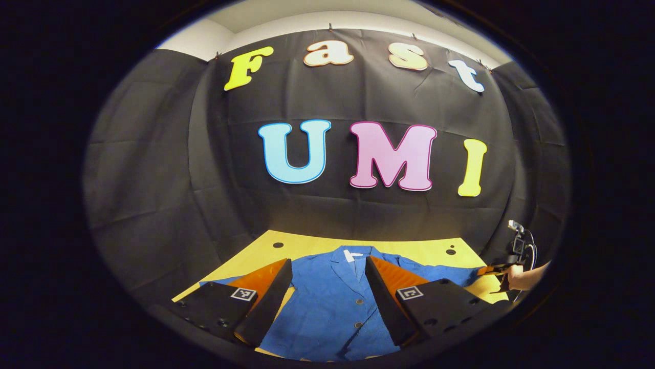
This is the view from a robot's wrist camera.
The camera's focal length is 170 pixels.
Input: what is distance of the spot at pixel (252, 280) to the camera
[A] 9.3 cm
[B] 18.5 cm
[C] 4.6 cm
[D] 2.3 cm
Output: [A] 9.3 cm
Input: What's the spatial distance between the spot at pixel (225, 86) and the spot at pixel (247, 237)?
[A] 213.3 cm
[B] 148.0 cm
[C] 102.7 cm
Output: [C] 102.7 cm
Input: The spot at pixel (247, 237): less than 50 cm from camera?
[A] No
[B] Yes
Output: [A] No
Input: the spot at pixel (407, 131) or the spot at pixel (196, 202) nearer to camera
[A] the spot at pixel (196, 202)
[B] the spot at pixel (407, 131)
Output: [B] the spot at pixel (407, 131)
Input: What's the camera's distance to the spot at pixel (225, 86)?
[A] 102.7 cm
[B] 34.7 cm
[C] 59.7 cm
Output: [C] 59.7 cm
